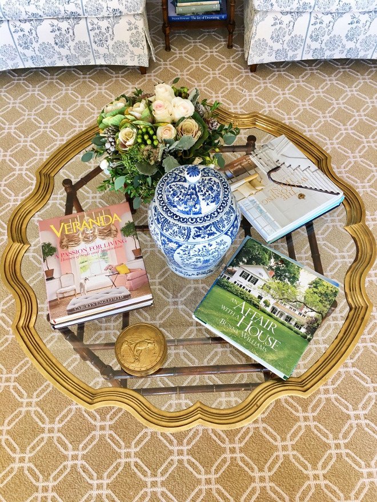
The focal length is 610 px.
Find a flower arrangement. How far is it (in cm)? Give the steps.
Position in the image: (156, 138)
Opposite edges: (85, 161), (216, 116)
Apparent span = √((216 − 85)² + (161 − 116)²) = 139 px
Actual span ≈ 31.9 cm
Depth = focal length × actual span ÷ apparent span = 610 × 31.9 ÷ 139 = 140.0 cm
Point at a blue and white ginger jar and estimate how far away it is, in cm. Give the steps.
Position in the image: (193, 219)
Opposite edges: (192, 165), (195, 278)
Apparent span = √((195 − 192)² + (278 − 165)²) = 113 px
Actual span ≈ 23.9 cm
Depth = focal length × actual span ÷ apparent span = 610 × 23.9 ÷ 113 = 129.0 cm
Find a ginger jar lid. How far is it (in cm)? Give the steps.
Position in the image: (193, 194)
Opposite edges: (155, 194), (231, 194)
Apparent span = 231 − 155 = 76 px
Actual span ≈ 15.8 cm
Depth = focal length × actual span ÷ apparent span = 610 × 15.8 ÷ 76 = 126.8 cm
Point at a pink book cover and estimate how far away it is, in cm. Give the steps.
Position in the image: (93, 264)
Opposite edges: (87, 319), (100, 207)
Apparent span = √((100 − 87)² + (319 − 207)²) = 113 px
Actual span ≈ 26.8 cm
Depth = focal length × actual span ÷ apparent span = 610 × 26.8 ÷ 113 = 144.7 cm
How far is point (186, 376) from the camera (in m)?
1.410
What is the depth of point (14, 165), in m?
2.023
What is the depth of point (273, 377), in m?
1.394
